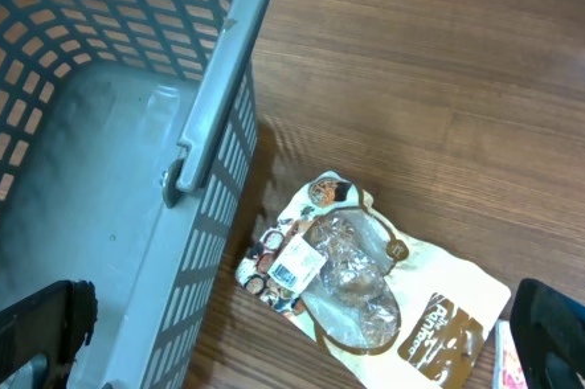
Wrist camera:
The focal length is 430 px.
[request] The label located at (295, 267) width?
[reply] Just about 3.8 cm.
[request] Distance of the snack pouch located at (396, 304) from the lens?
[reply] Depth: 40.1 cm.
